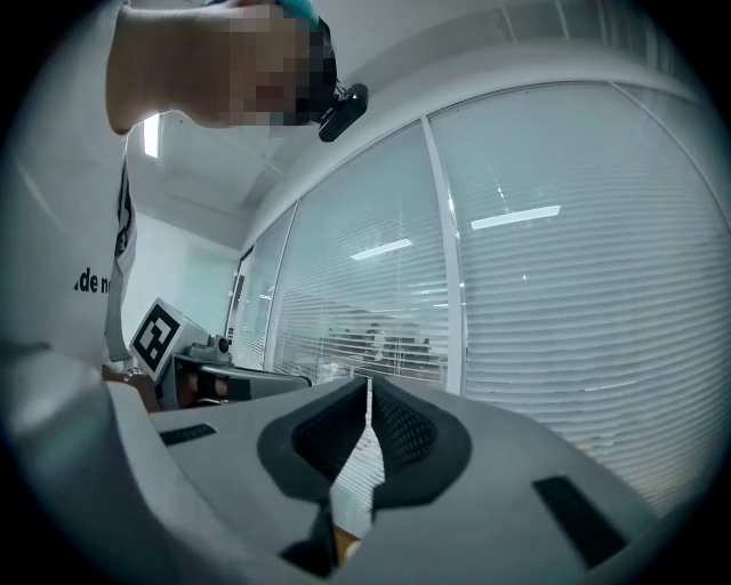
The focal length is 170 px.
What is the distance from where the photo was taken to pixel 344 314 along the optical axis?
2.151 ft

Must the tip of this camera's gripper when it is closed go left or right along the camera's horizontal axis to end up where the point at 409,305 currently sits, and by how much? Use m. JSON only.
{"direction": "right", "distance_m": 0.122}

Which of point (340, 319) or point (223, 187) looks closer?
point (340, 319)

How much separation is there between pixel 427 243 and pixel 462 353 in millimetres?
334

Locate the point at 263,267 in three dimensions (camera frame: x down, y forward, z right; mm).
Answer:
(-236, 1415, -987)

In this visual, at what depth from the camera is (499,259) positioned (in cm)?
37.6

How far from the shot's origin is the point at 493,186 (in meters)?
0.414

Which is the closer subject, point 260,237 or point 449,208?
point 449,208

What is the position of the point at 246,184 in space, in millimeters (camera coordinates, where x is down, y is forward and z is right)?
(-1757, 2130, -2008)

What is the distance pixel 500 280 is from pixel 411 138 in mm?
821

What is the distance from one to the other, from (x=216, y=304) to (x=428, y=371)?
3.107 meters

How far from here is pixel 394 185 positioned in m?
0.668

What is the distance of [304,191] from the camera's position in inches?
49.42

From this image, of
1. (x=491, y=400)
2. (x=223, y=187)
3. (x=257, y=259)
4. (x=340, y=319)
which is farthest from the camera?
(x=223, y=187)

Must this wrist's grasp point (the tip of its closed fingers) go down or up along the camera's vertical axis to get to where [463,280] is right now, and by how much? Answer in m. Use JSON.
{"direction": "up", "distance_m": 0.088}

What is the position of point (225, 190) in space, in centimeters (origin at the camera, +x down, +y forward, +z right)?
(-177.8, 216.1, -249.8)

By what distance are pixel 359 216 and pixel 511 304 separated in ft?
2.244

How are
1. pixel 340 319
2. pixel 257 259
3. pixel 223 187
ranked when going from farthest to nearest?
pixel 223 187 → pixel 257 259 → pixel 340 319

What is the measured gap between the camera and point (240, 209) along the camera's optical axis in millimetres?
2507

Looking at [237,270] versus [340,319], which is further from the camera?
[237,270]

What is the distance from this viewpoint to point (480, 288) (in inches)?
15.49

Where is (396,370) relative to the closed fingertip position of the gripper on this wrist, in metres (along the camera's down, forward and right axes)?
(0.173, 0.368, 0.082)

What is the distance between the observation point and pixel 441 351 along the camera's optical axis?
0.414m

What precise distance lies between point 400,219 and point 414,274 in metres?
0.232

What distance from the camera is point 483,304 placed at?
0.380 m

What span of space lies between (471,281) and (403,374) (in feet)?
1.031

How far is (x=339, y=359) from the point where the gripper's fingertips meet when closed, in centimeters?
55.5
